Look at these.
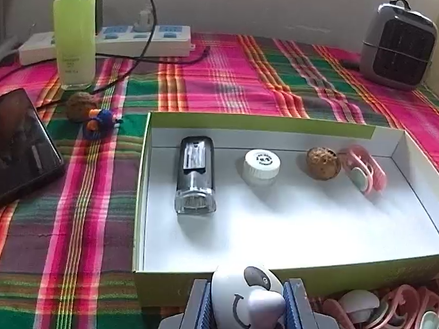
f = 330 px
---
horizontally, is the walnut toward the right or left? Right.
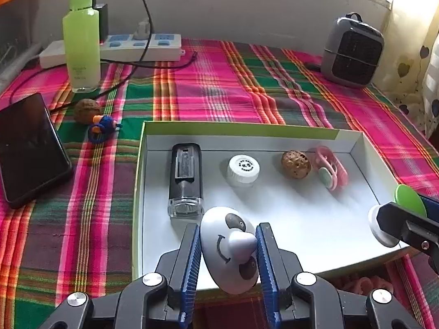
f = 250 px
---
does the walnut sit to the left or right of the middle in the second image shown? Right.
